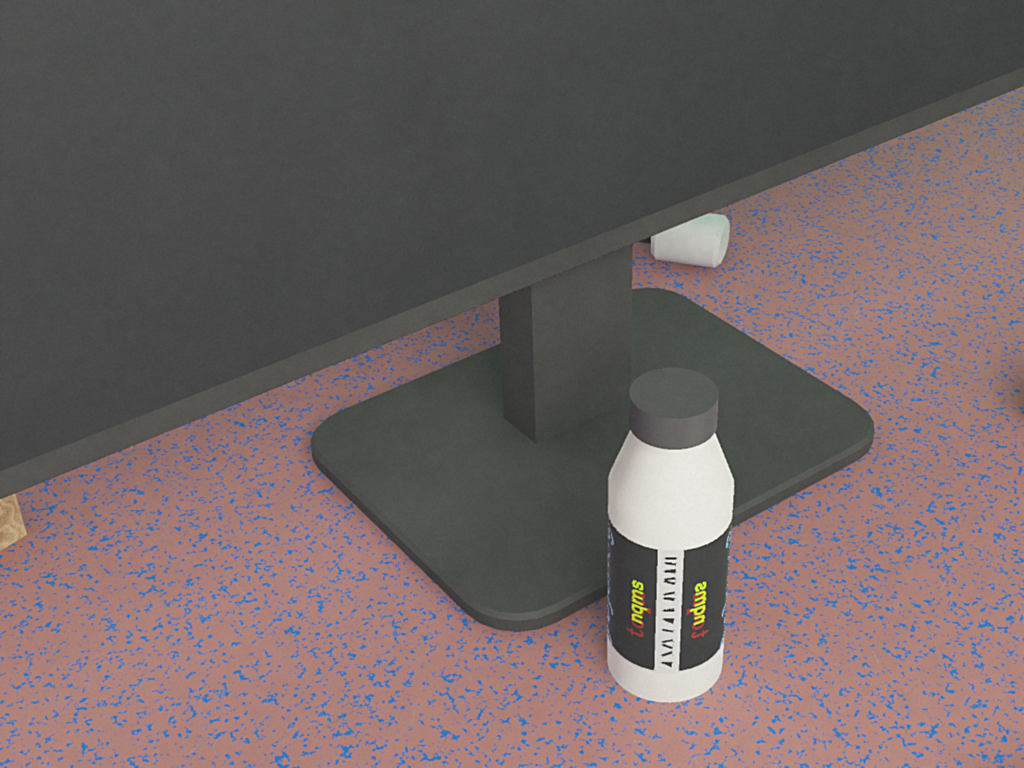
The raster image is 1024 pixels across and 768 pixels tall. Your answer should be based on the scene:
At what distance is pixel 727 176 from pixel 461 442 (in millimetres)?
167

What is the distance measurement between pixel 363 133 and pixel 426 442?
18.9cm

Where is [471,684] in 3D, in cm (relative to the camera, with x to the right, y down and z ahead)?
(-1.5, 11.4, 57.6)

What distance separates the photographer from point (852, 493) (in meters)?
0.662

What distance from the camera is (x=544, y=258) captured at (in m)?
0.619

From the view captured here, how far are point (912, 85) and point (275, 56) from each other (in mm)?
340

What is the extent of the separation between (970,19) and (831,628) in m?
0.307

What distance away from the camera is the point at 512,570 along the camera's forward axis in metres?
0.613

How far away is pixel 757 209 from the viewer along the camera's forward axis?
0.876 meters

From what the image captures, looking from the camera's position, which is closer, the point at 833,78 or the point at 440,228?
the point at 440,228

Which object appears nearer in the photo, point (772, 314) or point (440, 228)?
point (440, 228)

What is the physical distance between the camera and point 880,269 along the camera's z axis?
0.817 meters

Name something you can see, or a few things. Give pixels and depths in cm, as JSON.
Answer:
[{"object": "plug", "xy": [693, 241], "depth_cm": 81.1}]

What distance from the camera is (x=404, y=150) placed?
0.550m

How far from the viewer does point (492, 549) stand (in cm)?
62.4

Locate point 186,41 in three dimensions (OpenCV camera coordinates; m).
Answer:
(-0.103, -0.108, 0.480)

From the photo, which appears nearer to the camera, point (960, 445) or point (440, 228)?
point (440, 228)

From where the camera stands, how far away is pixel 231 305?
0.536 meters
